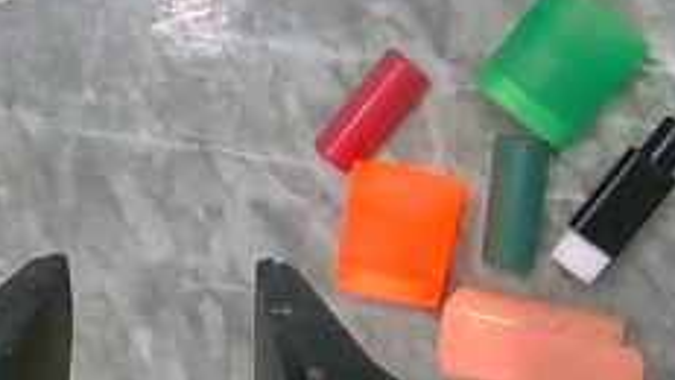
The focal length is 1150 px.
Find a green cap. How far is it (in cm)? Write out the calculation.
Position in the image: (568, 57)
Endpoints: (518, 119), (605, 9)
Apparent span = √((605 − 518)² + (119 − 9)²) = 140 px
Real span ≈ 3.1 cm
Distance = focal length × real span / apparent span = 1150 × 3.1 / 140 = 25.5 cm
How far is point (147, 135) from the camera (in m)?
0.30
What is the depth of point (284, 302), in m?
0.13
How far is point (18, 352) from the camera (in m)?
0.12
